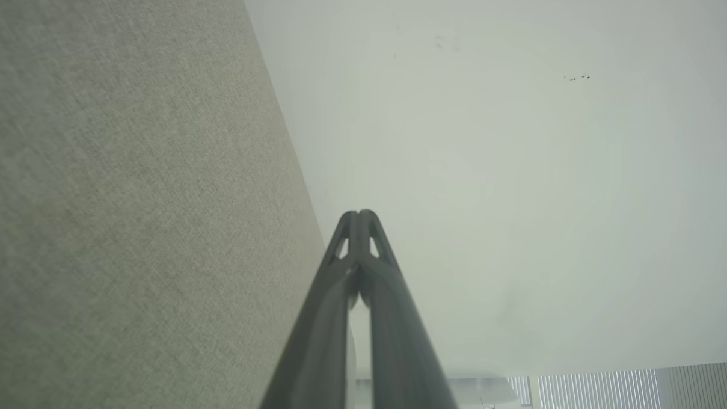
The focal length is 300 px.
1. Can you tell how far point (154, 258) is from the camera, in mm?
~172 mm.
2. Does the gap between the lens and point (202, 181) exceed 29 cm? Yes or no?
No.
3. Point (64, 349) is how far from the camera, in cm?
~12.6 cm.
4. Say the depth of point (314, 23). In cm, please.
~49.6 cm.
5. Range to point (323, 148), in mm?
~635 mm.
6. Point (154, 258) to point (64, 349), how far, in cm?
~5.7 cm.
